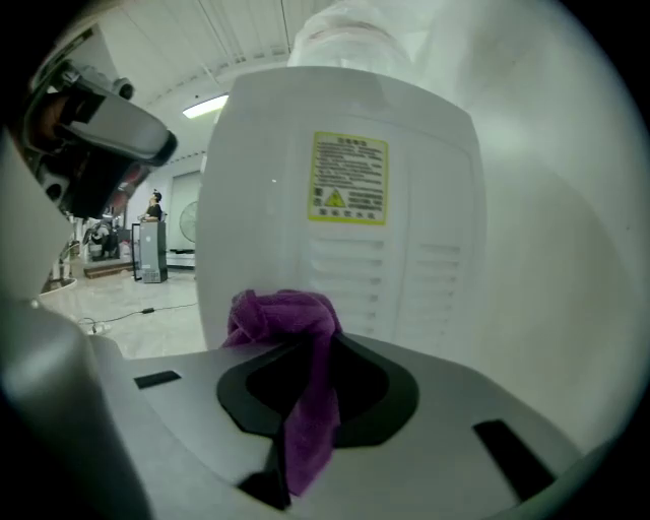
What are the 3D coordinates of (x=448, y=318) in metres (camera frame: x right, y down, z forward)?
(0.127, 0.064, 0.128)

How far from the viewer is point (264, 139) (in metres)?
0.10

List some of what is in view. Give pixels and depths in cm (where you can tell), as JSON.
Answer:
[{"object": "purple cloth", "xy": [280, 313], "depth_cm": 9.6}, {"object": "water dispenser", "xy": [335, 133]}]

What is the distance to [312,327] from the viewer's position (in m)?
0.10

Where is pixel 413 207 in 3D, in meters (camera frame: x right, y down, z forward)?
(0.069, -0.039, 0.108)

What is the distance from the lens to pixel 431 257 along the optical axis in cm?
11.5

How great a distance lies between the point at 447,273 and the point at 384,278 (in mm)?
68

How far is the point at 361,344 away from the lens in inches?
3.31

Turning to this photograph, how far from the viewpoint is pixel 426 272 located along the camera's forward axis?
0.384ft

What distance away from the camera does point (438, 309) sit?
124 mm

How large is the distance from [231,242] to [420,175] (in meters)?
0.16

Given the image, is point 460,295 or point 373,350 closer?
point 373,350

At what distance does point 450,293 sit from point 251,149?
0.706 ft

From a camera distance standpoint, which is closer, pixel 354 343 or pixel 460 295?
pixel 354 343

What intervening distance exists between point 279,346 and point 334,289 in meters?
0.05

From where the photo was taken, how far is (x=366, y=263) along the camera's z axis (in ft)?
0.36

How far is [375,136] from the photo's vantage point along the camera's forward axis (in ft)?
0.33
